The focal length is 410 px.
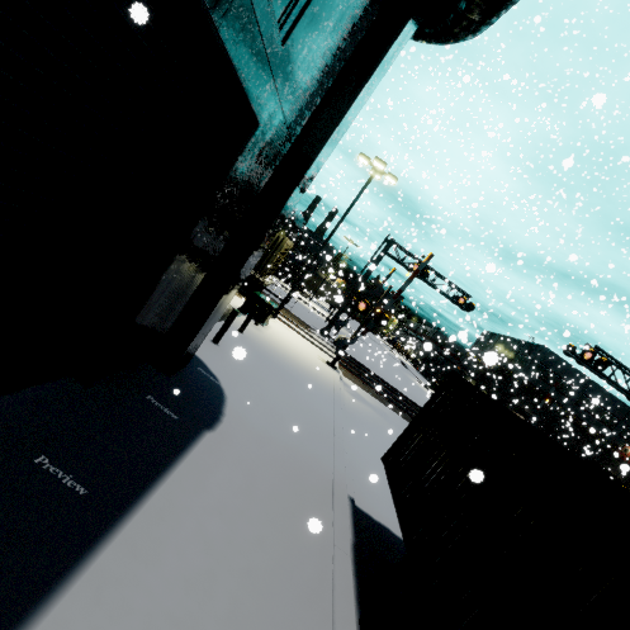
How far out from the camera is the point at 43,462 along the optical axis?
13.3 ft

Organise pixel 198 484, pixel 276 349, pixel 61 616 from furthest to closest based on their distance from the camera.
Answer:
pixel 276 349 → pixel 198 484 → pixel 61 616

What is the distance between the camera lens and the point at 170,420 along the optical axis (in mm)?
6407

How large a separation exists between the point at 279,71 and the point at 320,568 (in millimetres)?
6601

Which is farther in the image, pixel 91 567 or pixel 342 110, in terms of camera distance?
pixel 342 110

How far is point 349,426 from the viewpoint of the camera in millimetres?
14120

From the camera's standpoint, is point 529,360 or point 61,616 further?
point 529,360

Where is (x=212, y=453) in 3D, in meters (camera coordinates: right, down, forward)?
(-1.67, 2.26, 6.33)

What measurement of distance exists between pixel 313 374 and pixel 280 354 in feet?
5.55

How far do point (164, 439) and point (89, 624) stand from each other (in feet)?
9.70

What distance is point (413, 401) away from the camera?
33770 mm

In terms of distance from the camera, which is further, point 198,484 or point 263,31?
point 198,484

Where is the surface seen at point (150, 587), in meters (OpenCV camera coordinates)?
(-1.55, 2.56, 3.57)

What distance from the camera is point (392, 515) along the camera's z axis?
31.5 feet

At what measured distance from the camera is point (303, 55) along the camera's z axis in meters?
5.57

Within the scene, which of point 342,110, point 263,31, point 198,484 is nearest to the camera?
point 263,31

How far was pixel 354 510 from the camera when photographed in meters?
8.30

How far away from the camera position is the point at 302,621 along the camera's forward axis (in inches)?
173

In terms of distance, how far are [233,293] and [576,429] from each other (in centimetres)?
6739

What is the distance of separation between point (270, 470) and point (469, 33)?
866cm

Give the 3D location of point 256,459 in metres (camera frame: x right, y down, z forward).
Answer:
(-1.06, 2.63, 7.10)

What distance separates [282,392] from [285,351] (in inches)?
214

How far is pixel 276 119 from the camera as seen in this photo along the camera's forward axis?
20.1 ft
